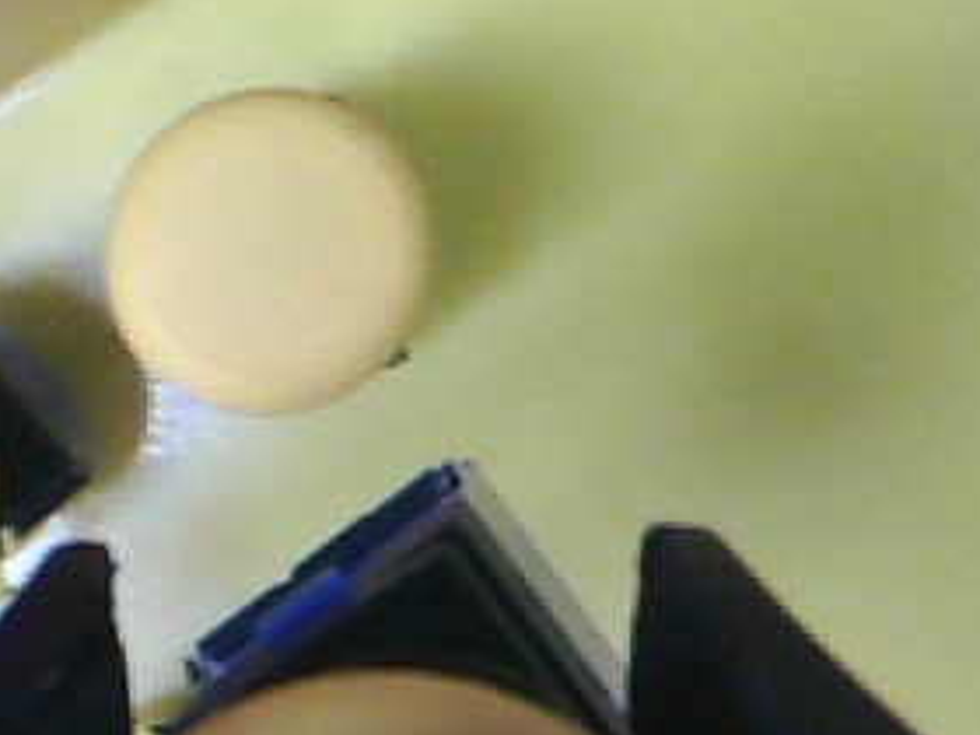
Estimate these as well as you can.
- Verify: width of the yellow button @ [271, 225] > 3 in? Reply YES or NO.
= NO
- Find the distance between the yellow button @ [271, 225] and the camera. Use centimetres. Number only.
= 20.0
